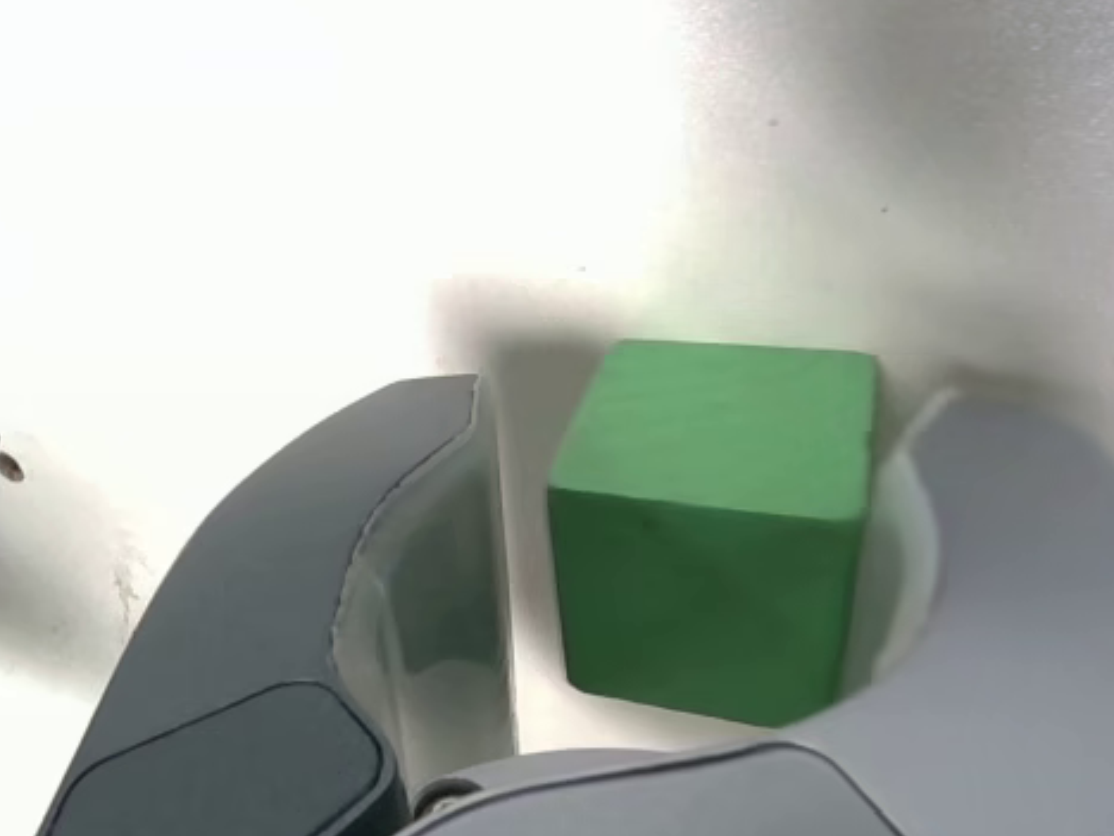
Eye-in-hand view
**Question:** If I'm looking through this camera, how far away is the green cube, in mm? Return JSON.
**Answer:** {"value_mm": 111}

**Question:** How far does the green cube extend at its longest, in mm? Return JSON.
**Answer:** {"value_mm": 54}

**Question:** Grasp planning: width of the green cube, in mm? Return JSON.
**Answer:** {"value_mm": 37}

